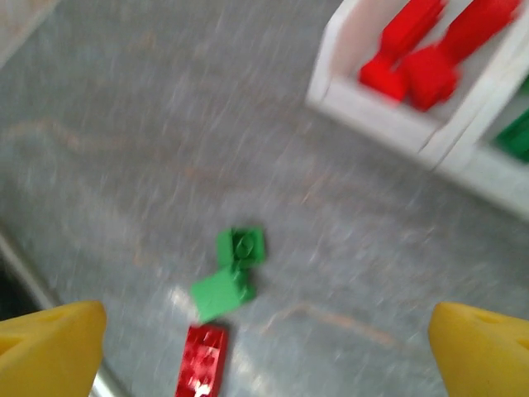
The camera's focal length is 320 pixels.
Only counting the approach direction, the red lego at (207, 342) is forward of the fingertip plane by 0.119 meters.
Ignoring sideways offset, the green lego at (225, 291) is ahead of the fingertips along the tool axis by 0.131 meters.
Seen from the wrist camera, the red lego at (207, 342) is offset from the fingertips by 0.051 meters left.
To be in line with the green lego at (225, 291), the fingertips should slide 0.035 meters left.
Viewed through the wrist-mounted camera, the red lego at (207, 342) is displaced vertically from the gripper's boresight by 0.155 meters down.
